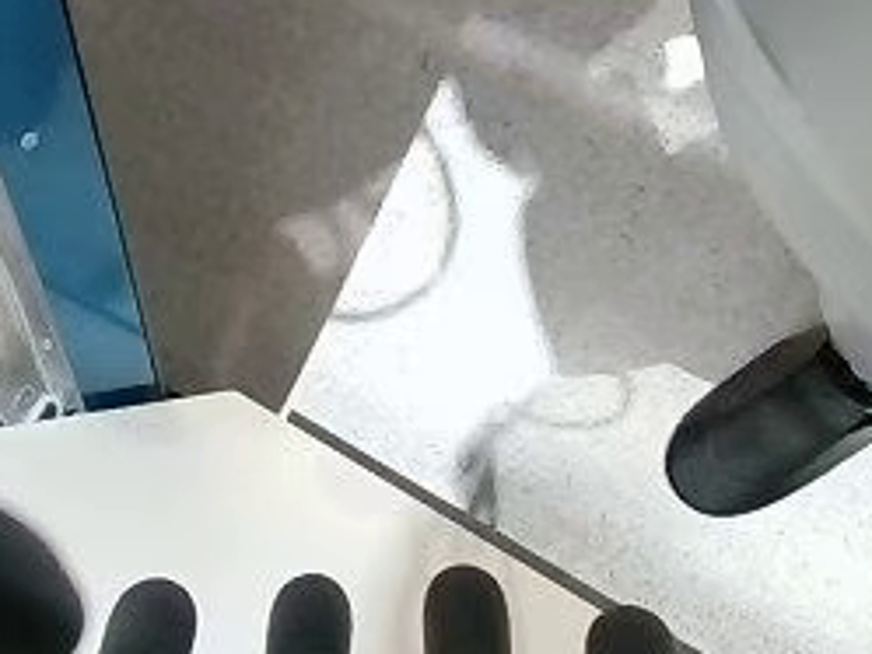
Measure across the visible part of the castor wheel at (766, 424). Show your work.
True span ≈ 6.1 cm
Edges: (732, 379), (808, 480)
Span in the image = √((808 - 732)² + (480 - 379)²) = 126 px
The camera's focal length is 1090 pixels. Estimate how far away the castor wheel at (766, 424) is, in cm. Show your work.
Depth = focal length × true span / span in the image = 1090 × 6.1 / 126 = 52.8 cm
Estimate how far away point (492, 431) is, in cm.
63.1
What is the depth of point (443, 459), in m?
0.642
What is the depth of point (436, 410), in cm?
64.2
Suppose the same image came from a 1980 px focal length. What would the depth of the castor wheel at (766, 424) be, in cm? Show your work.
Depth = focal length × true span / span in the image = 1980 × 6.1 / 126 = 95.9 cm
